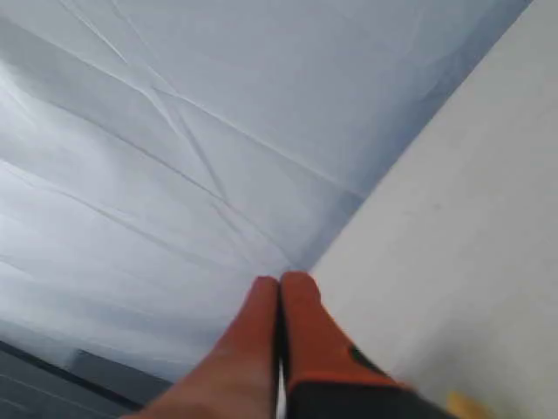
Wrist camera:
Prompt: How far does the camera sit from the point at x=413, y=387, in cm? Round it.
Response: The point at x=413, y=387 sits about 38 centimeters away.

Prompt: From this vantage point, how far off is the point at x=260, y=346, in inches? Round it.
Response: About 3 inches.

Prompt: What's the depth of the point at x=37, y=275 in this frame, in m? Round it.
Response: The depth is 0.93 meters.

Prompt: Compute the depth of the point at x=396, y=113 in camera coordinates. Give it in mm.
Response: Roughly 723 millimeters.

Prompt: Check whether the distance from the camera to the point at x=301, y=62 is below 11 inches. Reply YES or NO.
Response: NO

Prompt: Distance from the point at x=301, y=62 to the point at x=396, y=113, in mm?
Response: Best guess: 182 millimeters.

